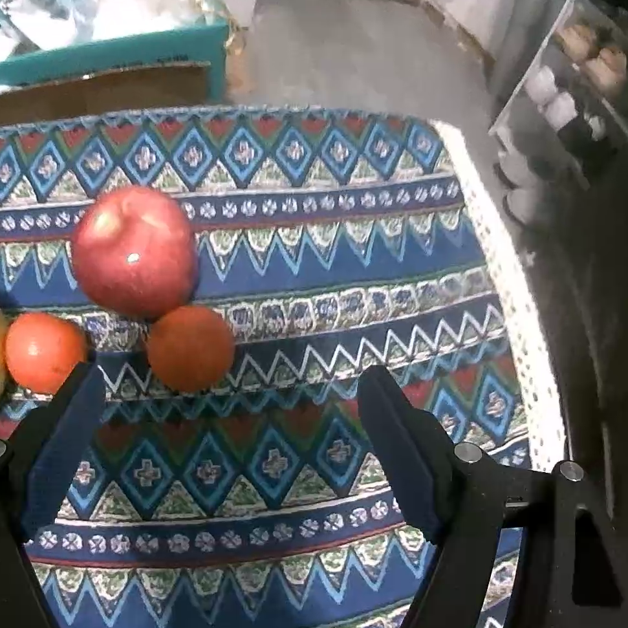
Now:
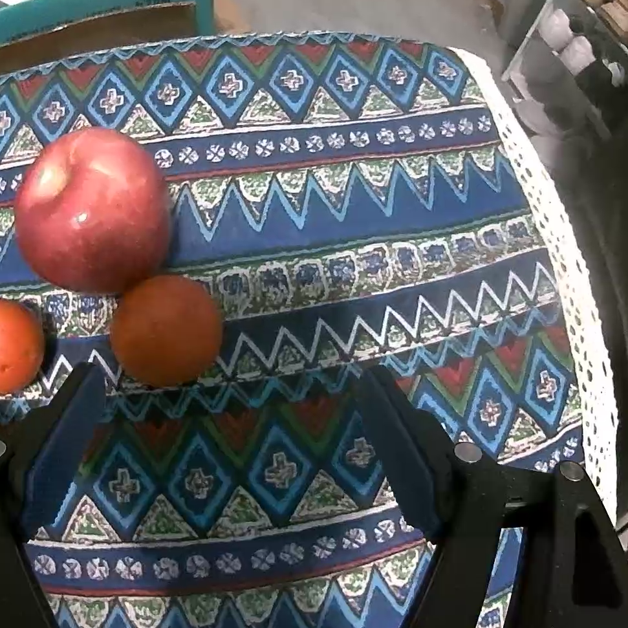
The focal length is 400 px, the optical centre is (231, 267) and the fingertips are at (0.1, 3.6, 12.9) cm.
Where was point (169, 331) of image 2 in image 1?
[195, 347]
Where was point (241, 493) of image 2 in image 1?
[242, 480]
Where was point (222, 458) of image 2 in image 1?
[227, 452]
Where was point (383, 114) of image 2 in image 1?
[368, 181]
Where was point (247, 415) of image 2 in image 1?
[249, 419]
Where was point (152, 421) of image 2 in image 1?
[173, 421]
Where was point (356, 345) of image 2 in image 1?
[336, 367]
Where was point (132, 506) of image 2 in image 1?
[153, 490]
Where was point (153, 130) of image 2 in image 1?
[179, 186]
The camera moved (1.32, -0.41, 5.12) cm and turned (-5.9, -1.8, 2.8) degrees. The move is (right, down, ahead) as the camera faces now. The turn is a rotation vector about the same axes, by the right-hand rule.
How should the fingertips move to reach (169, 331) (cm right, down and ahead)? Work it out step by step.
Same point in image 1: (195, 347)
Lens distortion: small
Corrected for the turn = (195, 347) rotated by (5.9, 1.8, -2.8) degrees = (211, 306)
Disparity in x = 211 - 169 = 42 px
Pixels from centre = 211 - 231 = -20 px
Depth = (focal length * move right - pixels from centre * move ahead) / disparity = (400 * 1.32 - (-20) * 5.12) / 42 = (528 - (-102.4)) / 42 = 630.4 / 42 = 15.0 cm
Right of the camera = (x - centre x) * depth / focal length = (169 - 231) * 15.0 / 400 = -2.3 cm
Down from the camera = (y - centre y) * depth / focal length = (331 - 267) * 15.0 / 400 = 2.4 cm
From the fingertips = (right, down, depth) - fingertips = (-2.3, 2.4, 15.0) - (0.1, 3.6, 12.9) = (-2.4, -1.2, 2.1) cm
If I closed now, would that point be between the fingertips? no
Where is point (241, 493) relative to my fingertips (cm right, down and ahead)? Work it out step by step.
Same point in image 1: (242, 480)
Lens distortion: large, but it mostly cancels out here
Corrected for the turn = (242, 480) rotated by (5.9, 1.8, -2.8) degrees = (263, 429)
Disparity in y = 429 - 493 = -64 px
Pixels from centre = 429 - 267 = 162 px
Depth = (focal length * move down - pixels from centre * move ahead) / disparity = (400 * (-0.41) - 162 * 5.12) / (-64) = (-164 - 829.44) / (-64) = -993.44 / (-64) = 15.5 cm
Right of the camera ~ 0.4 cm
Down from the camera ~ 9.9 cm
From the fingertips = (right, down, depth) - fingertips = (0.4, 9.9, 15.5) - (0.1, 3.6, 12.9) = (0.3, 6.3, 2.6) cm
If I closed now, would that point be between the fingertips? no
